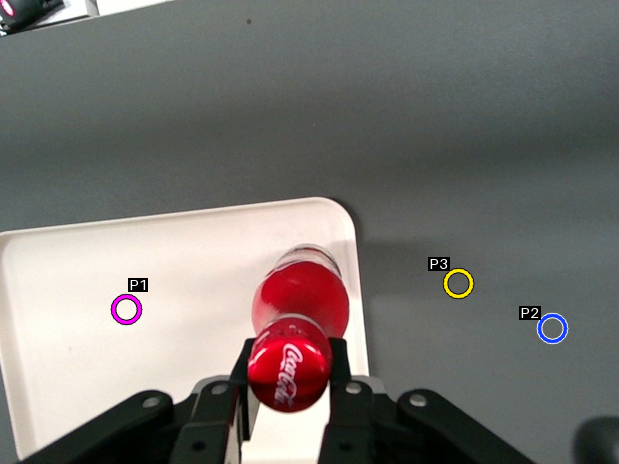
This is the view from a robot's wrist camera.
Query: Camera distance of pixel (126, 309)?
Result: The estimated depth of pixel (126, 309) from the camera is 37.0 centimetres.
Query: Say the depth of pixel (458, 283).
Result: The range from the camera to pixel (458, 283) is 34.3 centimetres.
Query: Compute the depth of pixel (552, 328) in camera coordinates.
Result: The camera sees pixel (552, 328) at a depth of 34.1 centimetres.
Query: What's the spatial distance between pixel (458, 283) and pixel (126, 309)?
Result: As the crow flies, pixel (458, 283) to pixel (126, 309) is 32.3 centimetres.
